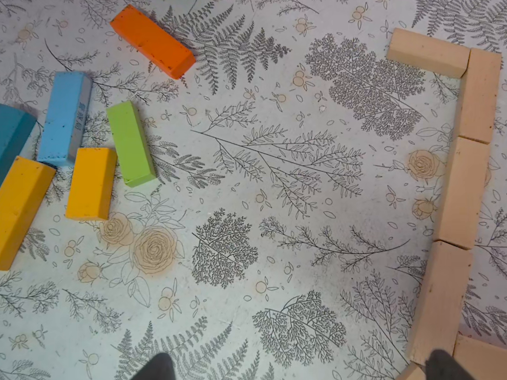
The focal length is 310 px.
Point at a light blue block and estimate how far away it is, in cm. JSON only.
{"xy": [61, 118], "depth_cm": 28.9}
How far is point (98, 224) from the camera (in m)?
0.278
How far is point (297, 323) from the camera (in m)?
0.254
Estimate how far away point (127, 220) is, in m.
0.278
